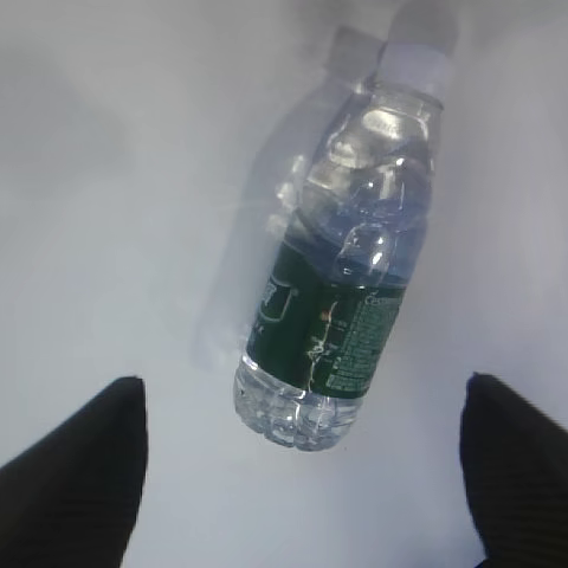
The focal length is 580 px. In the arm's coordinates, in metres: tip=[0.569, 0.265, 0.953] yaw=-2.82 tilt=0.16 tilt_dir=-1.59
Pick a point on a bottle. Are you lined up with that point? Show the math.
Bottle: pixel (347, 272)
Where the gripper would land: (284, 273)
Offset right in the picture ≈ 0.025 m
Offset up in the picture ≈ 0.002 m
Picture right, in the arm's axes = (cos(yaw), sin(yaw)) = (cos(-2.82), sin(-2.82)) = (-0.949, -0.316)
Picture up, in the arm's axes = (-sin(yaw), cos(yaw)) = (0.316, -0.949)
Move = offset right · picture right + offset up · picture up = 0.025 · (-0.949, -0.316) + 0.002 · (0.316, -0.949) = (-0.023, -0.010) m
Goal = tip + move = (0.569, 0.265) + (-0.023, -0.010) = (0.546, 0.255) m
Distance to move = √((-0.023)² + (-0.010)²) = 0.025 m
Lined up (within 0.02 m)? 0.025 ≥ 0.02, so no
